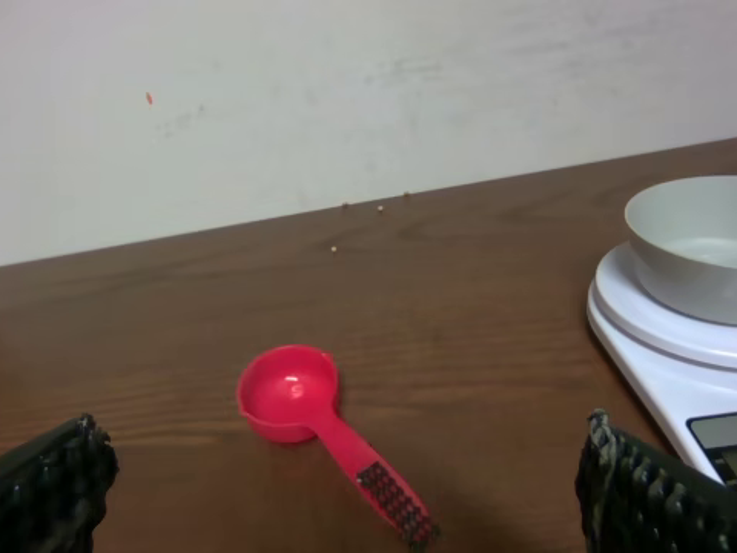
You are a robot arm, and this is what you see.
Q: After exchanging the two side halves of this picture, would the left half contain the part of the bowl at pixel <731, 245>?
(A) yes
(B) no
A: (A) yes
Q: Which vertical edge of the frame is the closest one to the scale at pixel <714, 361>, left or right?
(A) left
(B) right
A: (B) right
